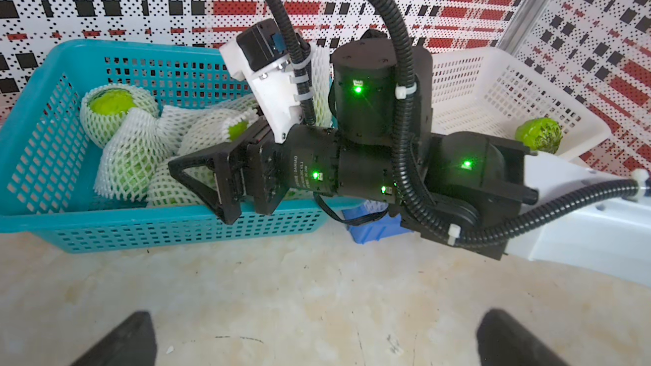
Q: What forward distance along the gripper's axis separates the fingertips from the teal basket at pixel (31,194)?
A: approx. 0.200 metres
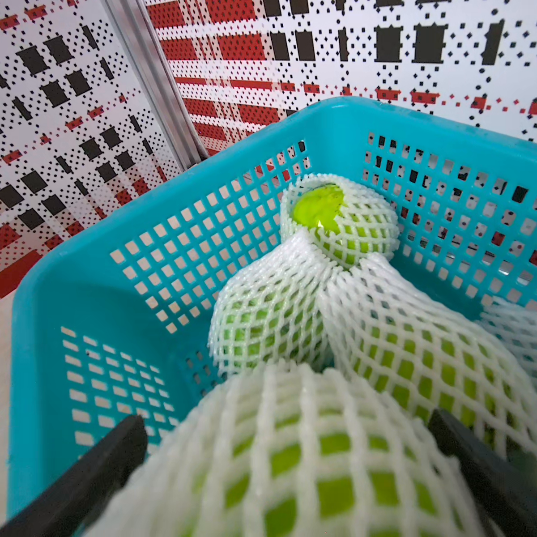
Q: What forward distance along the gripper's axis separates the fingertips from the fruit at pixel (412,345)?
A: approx. 0.038 metres
